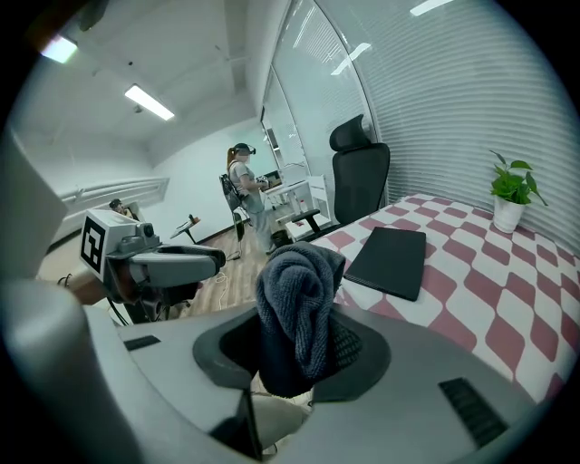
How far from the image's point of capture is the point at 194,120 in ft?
8.098

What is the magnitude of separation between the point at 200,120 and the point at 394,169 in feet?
13.913

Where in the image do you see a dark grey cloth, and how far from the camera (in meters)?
(301,294), 0.078 meters

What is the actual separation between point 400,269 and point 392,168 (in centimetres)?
69.5

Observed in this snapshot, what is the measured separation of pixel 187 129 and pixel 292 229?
3895 millimetres

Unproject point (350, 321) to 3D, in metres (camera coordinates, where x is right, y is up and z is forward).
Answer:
(0.035, -0.053, 0.068)

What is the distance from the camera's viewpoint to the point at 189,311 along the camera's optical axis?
1.324m

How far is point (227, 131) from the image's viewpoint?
2.848 m

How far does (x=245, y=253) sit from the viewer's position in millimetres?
2203

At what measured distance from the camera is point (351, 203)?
0.863m

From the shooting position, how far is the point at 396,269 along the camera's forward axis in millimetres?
233

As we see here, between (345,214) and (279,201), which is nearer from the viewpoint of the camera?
(345,214)

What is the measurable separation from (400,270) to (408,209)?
0.338 metres

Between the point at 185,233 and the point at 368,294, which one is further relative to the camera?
the point at 185,233

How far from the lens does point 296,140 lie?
158.8cm

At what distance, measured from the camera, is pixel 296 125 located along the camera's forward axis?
4.661 feet

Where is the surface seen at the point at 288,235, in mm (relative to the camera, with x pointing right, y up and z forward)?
(-32, -52, 1810)

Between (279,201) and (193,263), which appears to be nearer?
(193,263)
